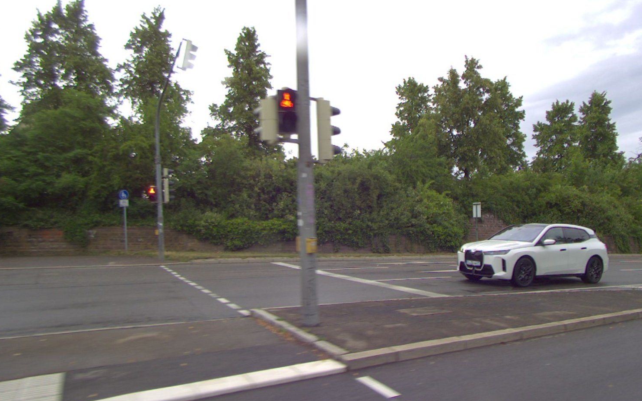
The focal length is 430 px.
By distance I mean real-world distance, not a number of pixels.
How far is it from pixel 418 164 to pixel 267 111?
2085 cm

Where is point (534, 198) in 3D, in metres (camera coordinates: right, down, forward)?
(15.57, -0.14, 30.75)

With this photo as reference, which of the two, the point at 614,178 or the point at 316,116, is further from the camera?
the point at 614,178

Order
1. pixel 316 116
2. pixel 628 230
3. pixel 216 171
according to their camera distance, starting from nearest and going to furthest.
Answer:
pixel 316 116 → pixel 216 171 → pixel 628 230

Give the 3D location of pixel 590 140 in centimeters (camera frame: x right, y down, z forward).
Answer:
(3493, -746, 5478)

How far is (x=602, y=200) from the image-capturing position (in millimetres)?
28635

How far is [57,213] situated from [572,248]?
70.3 feet

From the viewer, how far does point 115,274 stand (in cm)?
1146

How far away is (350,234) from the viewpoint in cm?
2171

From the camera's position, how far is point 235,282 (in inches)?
398

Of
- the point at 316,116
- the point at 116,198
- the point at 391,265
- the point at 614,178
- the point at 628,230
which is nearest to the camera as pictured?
the point at 316,116

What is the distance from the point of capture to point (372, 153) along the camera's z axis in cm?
2352

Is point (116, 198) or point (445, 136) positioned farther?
point (445, 136)

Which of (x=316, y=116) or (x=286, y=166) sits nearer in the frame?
(x=316, y=116)

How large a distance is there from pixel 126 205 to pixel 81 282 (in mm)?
11758

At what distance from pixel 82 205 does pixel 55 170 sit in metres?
4.09

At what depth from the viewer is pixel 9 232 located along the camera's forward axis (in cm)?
2025

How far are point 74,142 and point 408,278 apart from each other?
18320 mm

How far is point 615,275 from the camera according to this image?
44.0ft

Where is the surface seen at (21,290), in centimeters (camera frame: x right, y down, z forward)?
(-606, 176, 870)

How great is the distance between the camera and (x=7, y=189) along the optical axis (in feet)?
66.7

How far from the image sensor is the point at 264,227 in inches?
823

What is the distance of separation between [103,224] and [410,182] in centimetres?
1662
